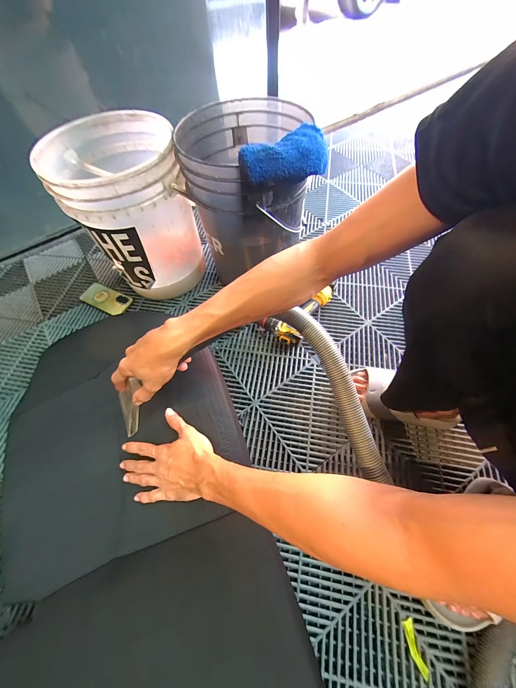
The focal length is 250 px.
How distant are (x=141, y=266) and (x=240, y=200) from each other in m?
0.32

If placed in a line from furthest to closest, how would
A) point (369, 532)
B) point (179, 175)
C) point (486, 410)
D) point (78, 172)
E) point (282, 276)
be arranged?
point (78, 172), point (179, 175), point (486, 410), point (282, 276), point (369, 532)

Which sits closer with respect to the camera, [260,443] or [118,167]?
[260,443]

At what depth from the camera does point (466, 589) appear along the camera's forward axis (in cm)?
16.5

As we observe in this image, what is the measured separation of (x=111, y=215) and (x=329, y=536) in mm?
640

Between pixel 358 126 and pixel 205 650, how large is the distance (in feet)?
5.94

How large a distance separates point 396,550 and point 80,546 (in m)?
0.50

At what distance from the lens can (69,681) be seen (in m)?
0.34

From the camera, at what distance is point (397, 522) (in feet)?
0.67

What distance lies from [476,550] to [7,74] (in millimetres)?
1524

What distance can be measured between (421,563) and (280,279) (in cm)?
30.7

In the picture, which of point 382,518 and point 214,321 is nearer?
point 382,518

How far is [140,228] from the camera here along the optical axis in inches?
21.84

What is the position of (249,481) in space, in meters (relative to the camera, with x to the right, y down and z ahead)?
(-0.011, 0.171, 0.304)

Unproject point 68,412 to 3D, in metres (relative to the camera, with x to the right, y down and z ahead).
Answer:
(-0.402, 0.144, 0.520)

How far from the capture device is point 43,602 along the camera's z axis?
15.79 inches

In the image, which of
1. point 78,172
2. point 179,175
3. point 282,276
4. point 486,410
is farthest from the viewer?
point 78,172

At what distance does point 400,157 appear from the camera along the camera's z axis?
115.5 centimetres

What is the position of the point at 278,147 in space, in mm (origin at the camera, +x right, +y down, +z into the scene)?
(34, -327, 408)

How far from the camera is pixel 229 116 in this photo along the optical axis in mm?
592

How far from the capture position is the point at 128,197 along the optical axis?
0.49 metres

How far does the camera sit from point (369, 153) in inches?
43.96
